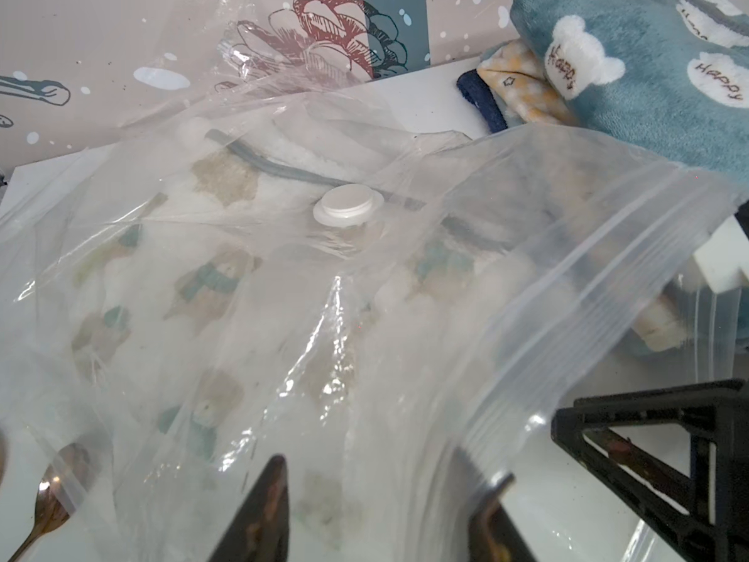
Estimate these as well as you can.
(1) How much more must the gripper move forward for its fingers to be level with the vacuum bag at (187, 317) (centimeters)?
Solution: Estimated 21.8 cm.
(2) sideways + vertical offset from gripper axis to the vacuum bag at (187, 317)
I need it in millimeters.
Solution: It's 145 mm to the left and 131 mm down.
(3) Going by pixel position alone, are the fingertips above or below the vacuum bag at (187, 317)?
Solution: The fingertips appear below the vacuum bag at (187, 317) in the camera image.
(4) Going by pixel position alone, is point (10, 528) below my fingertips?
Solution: Yes.
